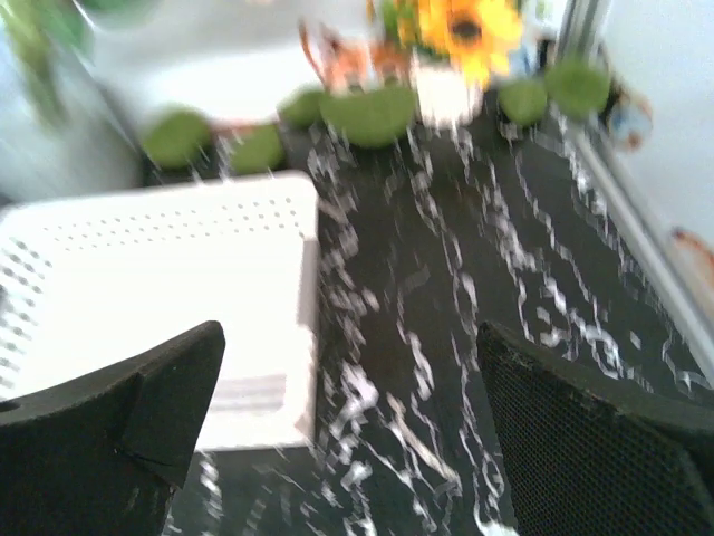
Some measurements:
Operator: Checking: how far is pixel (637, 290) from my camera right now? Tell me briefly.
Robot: Looking through the camera, pixel (637, 290) is about 36.6 cm away.
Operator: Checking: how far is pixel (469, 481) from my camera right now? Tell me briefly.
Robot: Looking through the camera, pixel (469, 481) is about 30.4 cm away.
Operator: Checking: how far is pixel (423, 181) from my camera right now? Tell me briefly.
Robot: Looking through the camera, pixel (423, 181) is about 46.7 cm away.
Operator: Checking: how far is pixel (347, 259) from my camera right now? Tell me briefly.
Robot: Looking through the camera, pixel (347, 259) is about 42.3 cm away.
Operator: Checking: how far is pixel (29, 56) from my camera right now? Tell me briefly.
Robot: Looking through the camera, pixel (29, 56) is about 37.0 cm away.
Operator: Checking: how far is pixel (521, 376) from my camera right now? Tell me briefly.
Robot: Looking through the camera, pixel (521, 376) is about 11.1 cm away.
